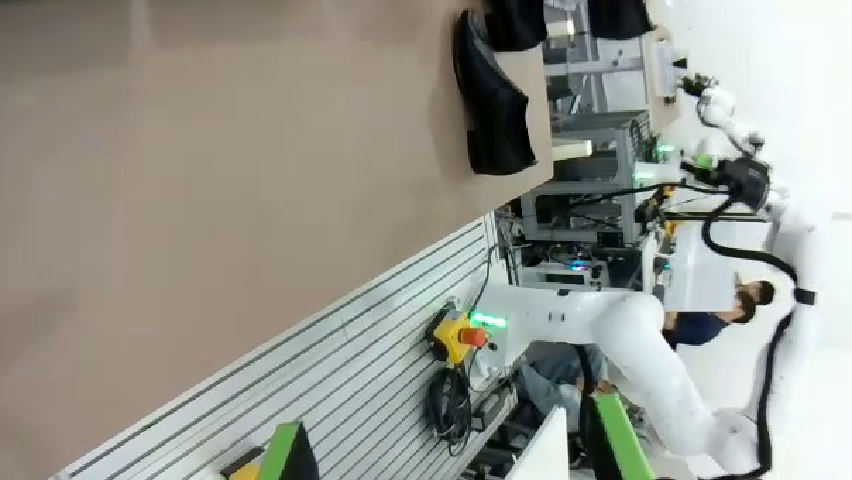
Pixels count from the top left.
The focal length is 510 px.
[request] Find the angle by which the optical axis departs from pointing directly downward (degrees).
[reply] 55 degrees
